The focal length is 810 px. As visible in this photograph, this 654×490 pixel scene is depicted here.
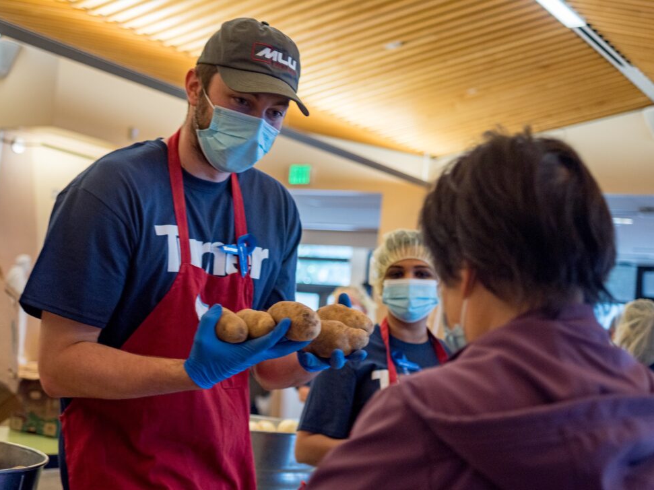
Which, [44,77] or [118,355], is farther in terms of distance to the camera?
[44,77]

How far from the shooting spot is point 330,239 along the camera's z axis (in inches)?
499

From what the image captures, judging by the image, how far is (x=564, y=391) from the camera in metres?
0.93

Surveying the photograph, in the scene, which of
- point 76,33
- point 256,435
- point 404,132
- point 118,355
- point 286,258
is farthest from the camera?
point 404,132

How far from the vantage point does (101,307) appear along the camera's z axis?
5.02 feet

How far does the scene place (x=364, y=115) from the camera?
7116 millimetres

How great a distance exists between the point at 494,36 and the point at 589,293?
4.73 metres

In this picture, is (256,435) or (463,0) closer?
(256,435)

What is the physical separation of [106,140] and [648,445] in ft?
19.8

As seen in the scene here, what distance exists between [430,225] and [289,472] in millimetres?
1785

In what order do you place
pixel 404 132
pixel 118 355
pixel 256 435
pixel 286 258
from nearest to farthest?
pixel 118 355
pixel 286 258
pixel 256 435
pixel 404 132

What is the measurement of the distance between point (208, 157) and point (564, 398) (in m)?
1.06

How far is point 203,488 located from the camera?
1.62m

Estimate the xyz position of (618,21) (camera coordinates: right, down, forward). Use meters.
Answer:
(1.97, -1.51, 5.45)

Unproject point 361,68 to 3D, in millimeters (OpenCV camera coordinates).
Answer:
(252, -1291, 5940)

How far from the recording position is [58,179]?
577cm

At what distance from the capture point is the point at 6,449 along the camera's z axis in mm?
1889

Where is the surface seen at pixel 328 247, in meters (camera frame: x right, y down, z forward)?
(0.02, 0.04, 13.00)

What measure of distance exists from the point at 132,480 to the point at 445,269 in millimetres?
830

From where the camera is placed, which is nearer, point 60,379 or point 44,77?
point 60,379

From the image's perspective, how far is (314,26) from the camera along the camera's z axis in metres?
5.04

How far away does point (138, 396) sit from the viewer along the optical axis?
1.50 m

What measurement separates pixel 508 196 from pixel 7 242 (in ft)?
16.9
